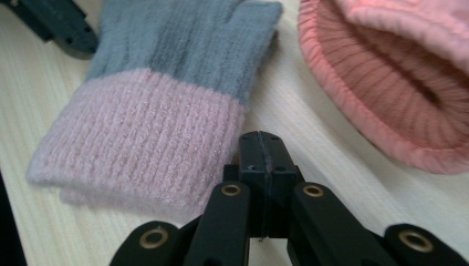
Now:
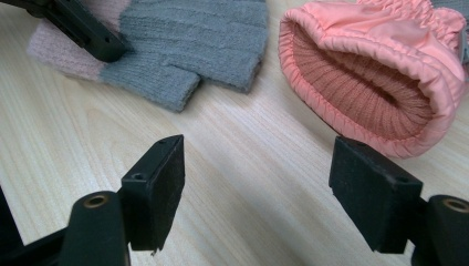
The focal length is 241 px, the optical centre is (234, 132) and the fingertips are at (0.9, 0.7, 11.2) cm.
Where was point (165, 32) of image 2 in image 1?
out of view
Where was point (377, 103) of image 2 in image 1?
[412, 100]
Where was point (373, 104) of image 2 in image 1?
[406, 101]
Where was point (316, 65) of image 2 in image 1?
[342, 43]
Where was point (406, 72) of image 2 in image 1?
[462, 67]
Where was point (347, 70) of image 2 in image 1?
[380, 53]
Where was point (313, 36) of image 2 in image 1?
[342, 4]
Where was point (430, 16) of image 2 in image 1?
out of view
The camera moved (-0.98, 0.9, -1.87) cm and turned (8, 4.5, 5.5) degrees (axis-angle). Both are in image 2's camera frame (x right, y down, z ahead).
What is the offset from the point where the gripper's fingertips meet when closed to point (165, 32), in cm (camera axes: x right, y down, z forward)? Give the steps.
Same point in image 1: out of view, so can't triangulate
Depth by eye ≈ 17.8 cm
Right of the camera = (x - centre x) · depth / focal length = (165 - 234) · 17.8 / 241 = -5.1 cm
Down from the camera = (y - centre y) · depth / focal length = (32 - 132) · 17.8 / 241 = -7.4 cm
Offset = (right, down, depth) - fingertips = (-5.1, -7.4, 17.8) - (0.9, 0.7, 11.2) = (-6.0, -8.1, 6.6) cm
Between the fingers? no
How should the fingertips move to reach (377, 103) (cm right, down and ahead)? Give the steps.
Same point in image 1: (412, 100)
Lens distortion: small
Without the rotation = (412, 100) rotated by (-8, -4.5, -5.5) degrees = (380, 120)
Shift in y = 120 - 103 = 17 px
Pixels from centre = 120 - 132 = -12 px
Depth = (focal length · move down - pixels from centre · move ahead) / shift = (241 · 0.9 - (-12) · (-1.87)) / 17 = (216.9 - 22.44) / 17 = 194.46 / 17 = 11.4 cm
Right of the camera = (x - centre x) · depth / focal length = (377 - 234) · 11.4 / 241 = 6.8 cm
Down from the camera = (y - centre y) · depth / focal length = (103 - 132) · 11.4 / 241 = -1.4 cm
Offset = (right, down, depth) - fingertips = (6.8, -1.4, 11.4) - (0.9, 0.7, 11.2) = (5.9, -2.1, 0.2) cm
Between the fingers? no
